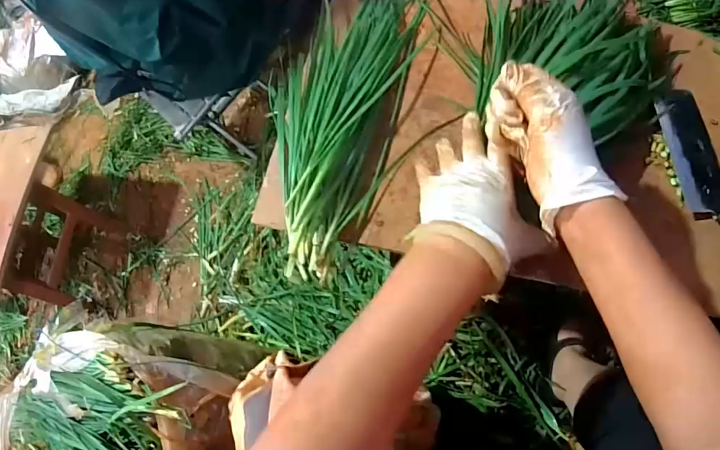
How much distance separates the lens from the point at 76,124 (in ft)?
4.992

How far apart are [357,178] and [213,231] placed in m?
0.688

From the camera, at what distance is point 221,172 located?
1.175m

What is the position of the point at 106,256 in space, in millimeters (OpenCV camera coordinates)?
(-780, 88, 1209)

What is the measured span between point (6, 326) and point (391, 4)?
64.57 inches

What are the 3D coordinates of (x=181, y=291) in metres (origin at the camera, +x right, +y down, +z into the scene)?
(-0.464, 0.169, 1.081)

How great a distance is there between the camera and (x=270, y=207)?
54.9 centimetres

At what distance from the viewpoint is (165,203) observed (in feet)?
3.954

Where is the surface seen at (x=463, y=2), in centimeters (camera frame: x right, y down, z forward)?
(15.1, -32.6, 57.9)

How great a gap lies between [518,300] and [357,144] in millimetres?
392

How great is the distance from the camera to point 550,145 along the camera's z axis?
0.275m

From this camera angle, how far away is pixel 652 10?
3.019 feet

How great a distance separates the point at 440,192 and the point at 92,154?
1479mm

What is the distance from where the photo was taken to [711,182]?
0.391 meters

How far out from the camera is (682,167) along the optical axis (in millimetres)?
404

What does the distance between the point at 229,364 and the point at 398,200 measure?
396 millimetres

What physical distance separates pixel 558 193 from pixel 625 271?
0.069m

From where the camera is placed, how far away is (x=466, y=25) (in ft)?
1.834
